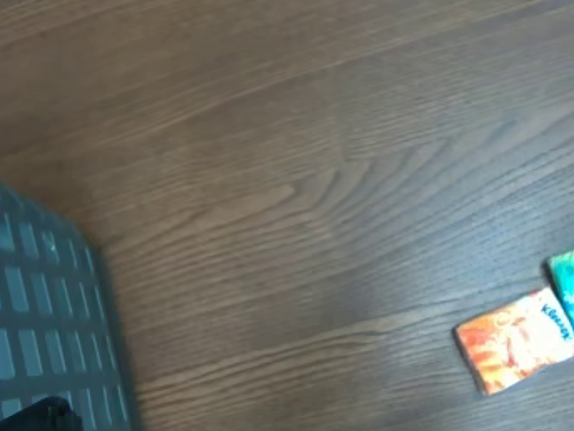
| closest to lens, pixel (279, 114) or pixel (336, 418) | Pixel (336, 418). |
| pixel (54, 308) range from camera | 35.1 centimetres. |
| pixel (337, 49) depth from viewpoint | 46.3 centimetres. |
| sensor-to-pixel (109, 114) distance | 50.1 centimetres. |
